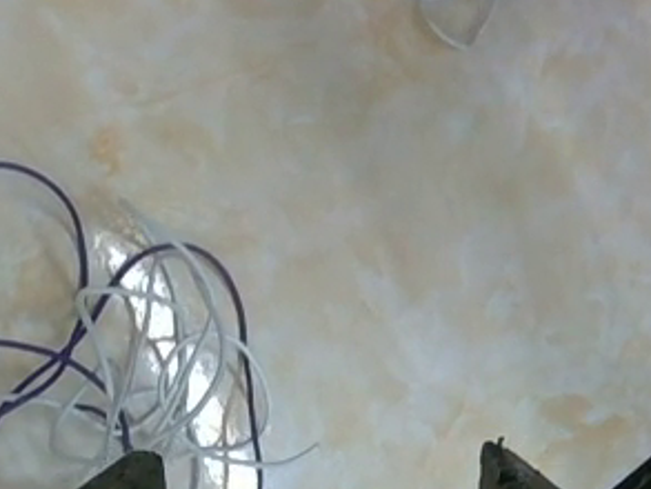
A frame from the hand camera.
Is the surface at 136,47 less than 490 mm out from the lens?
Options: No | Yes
Yes

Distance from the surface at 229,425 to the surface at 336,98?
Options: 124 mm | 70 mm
124 mm

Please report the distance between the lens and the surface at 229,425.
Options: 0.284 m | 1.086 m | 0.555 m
0.284 m

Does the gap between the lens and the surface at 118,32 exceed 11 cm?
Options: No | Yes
Yes

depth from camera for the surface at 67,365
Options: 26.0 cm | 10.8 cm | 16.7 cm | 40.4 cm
26.0 cm

